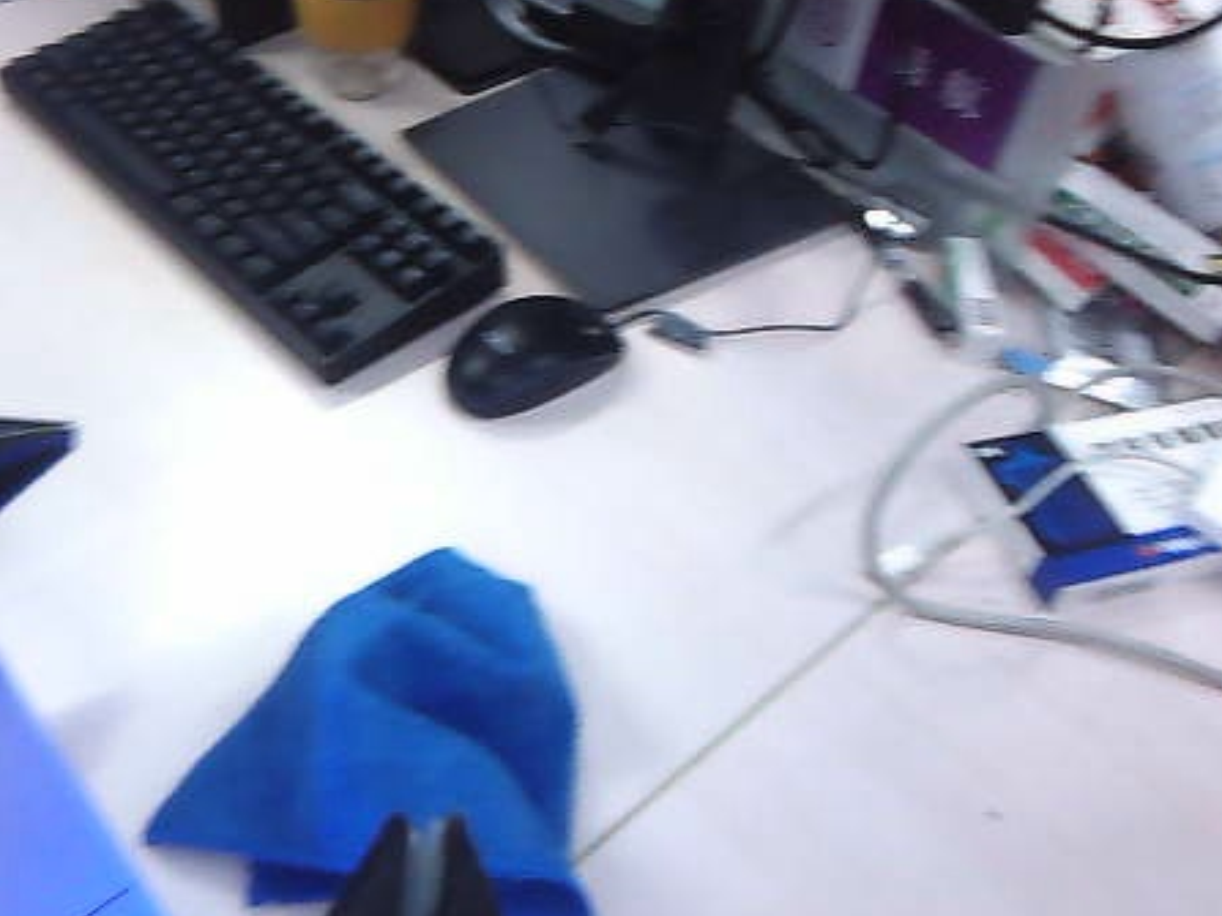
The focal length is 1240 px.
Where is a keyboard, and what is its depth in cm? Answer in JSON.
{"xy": [332, 244], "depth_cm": 72.5}
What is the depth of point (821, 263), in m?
0.808
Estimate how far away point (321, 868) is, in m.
0.490
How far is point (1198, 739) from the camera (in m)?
0.577
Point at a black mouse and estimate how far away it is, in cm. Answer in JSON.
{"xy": [542, 345], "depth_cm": 67.9}
